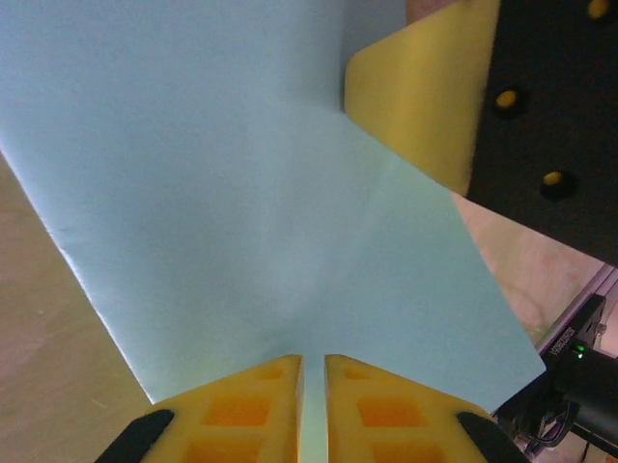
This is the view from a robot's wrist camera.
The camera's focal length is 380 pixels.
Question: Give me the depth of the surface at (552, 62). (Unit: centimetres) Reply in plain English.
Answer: The image puts the surface at (552, 62) at a depth of 5.9 cm.

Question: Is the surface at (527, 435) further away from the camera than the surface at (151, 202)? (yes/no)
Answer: Yes

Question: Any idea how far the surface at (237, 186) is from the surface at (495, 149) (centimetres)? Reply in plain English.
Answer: A straight line from the surface at (237, 186) to the surface at (495, 149) would be 5.2 cm long.

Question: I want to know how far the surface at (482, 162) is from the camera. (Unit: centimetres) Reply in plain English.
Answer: The scene depth at the surface at (482, 162) is 6.9 cm.

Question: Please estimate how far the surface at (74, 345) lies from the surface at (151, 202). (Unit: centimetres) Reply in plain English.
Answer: As the crow flies, the surface at (74, 345) to the surface at (151, 202) is 3.0 cm.

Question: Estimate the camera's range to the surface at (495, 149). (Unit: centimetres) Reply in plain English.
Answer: The surface at (495, 149) lies at roughly 6.7 cm from the camera.

